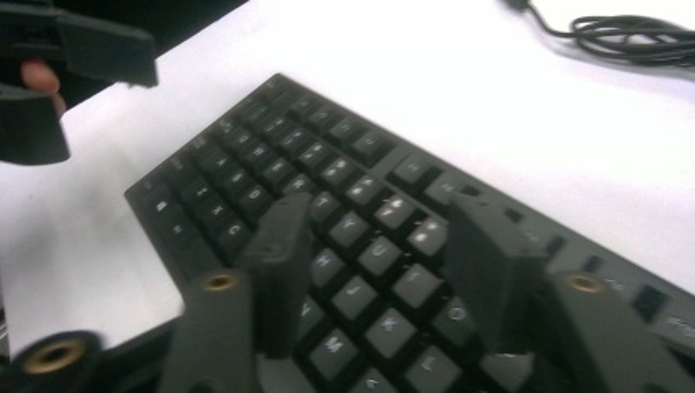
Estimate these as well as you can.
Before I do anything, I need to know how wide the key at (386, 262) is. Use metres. 0.014 metres
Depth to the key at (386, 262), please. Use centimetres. 13.9 centimetres
